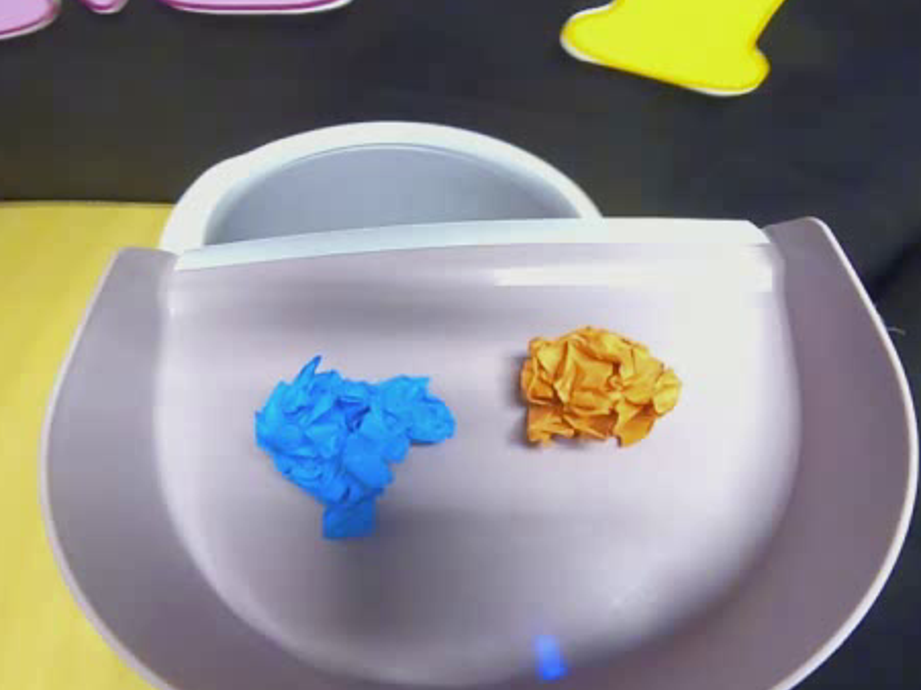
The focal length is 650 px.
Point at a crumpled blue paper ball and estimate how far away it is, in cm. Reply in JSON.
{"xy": [352, 433], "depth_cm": 17.0}
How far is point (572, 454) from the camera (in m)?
0.171
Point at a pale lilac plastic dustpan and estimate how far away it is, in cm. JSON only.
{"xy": [478, 507], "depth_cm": 16.8}
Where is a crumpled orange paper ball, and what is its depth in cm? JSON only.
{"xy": [595, 386], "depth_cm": 16.6}
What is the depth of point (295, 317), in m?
0.182
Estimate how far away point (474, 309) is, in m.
0.180
